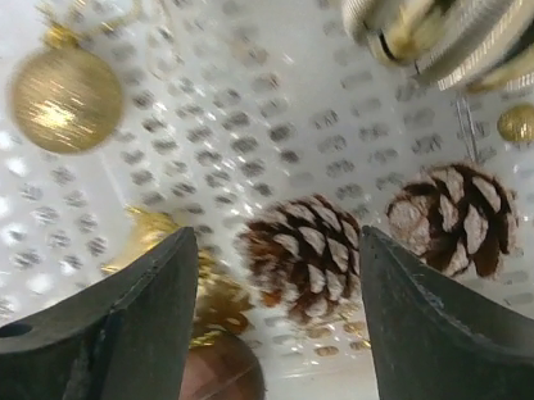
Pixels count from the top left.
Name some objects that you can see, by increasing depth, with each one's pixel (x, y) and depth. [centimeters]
- brown pine cone: [458, 219], 14.1 cm
- shiny gold ornament: [222, 303], 21.3 cm

